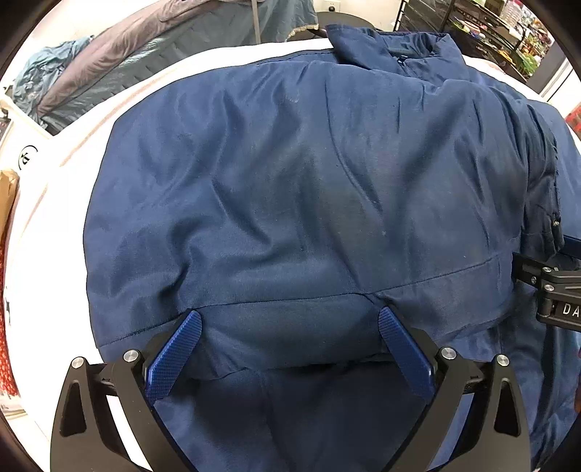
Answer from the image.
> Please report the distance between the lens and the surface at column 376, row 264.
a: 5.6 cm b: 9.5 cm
b
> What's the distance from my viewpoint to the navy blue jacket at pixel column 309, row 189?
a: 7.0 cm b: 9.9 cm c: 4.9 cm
b
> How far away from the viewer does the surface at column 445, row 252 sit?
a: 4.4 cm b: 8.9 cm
b
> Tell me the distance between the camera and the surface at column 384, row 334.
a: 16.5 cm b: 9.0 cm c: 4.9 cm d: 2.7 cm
b
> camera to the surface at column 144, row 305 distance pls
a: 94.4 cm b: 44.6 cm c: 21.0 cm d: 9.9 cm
d
